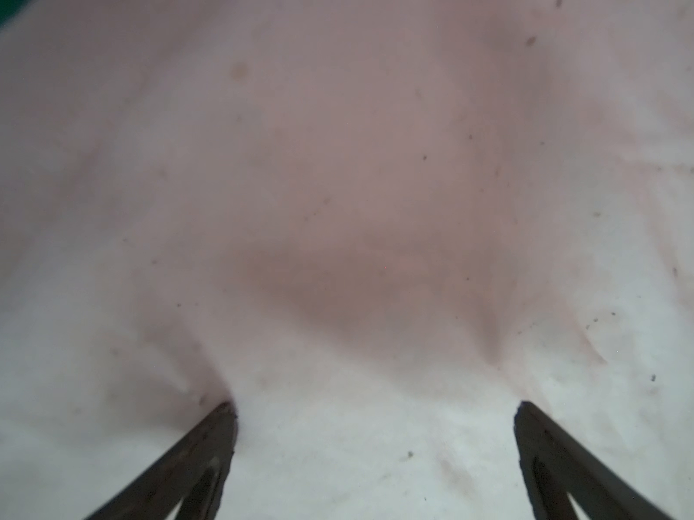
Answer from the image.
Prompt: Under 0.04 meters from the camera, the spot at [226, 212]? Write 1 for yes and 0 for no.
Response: 0

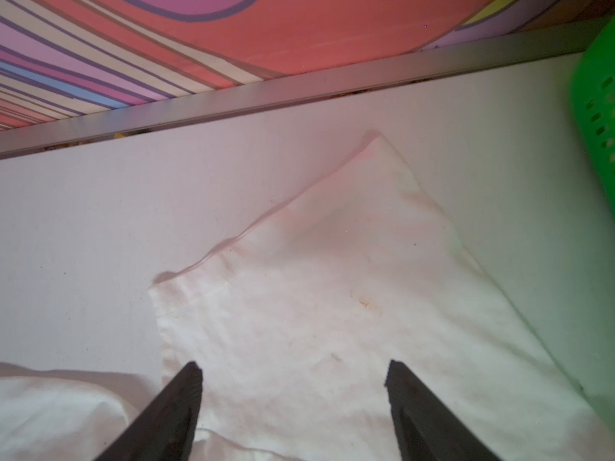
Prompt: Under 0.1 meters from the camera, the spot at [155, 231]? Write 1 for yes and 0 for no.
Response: 0

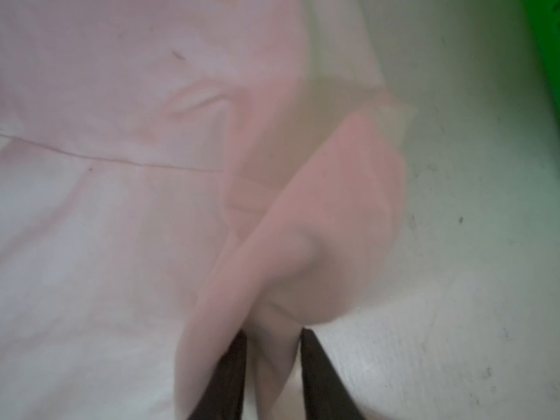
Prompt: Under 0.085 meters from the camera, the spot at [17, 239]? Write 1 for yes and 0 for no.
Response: 0

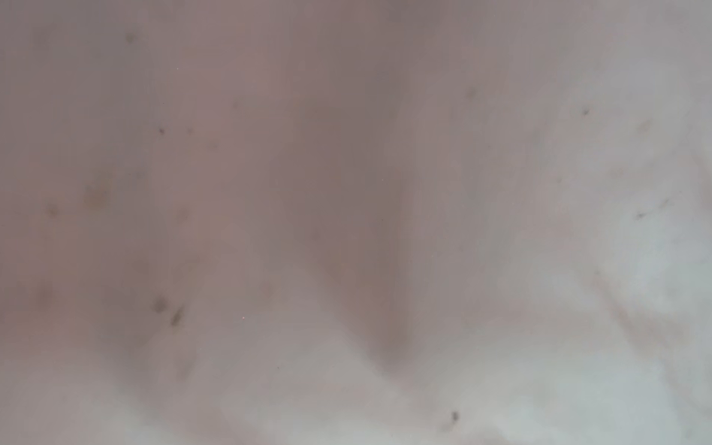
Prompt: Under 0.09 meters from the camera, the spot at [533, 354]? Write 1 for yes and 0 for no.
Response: 0

